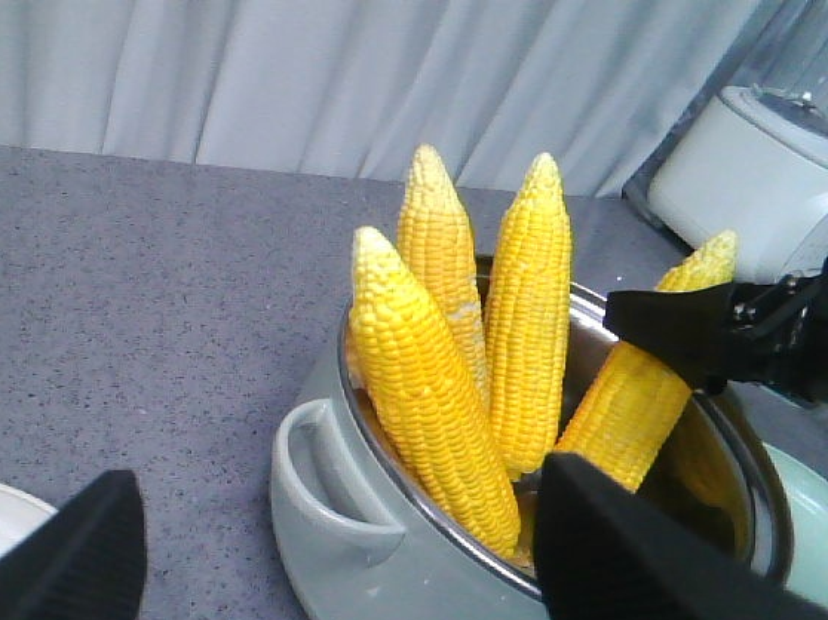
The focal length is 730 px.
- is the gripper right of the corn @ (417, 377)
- no
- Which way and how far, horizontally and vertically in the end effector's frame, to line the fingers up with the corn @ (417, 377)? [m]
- You'd move 0.04 m to the right and 0.06 m down.
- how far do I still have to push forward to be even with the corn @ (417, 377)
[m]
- 0.18 m or so.
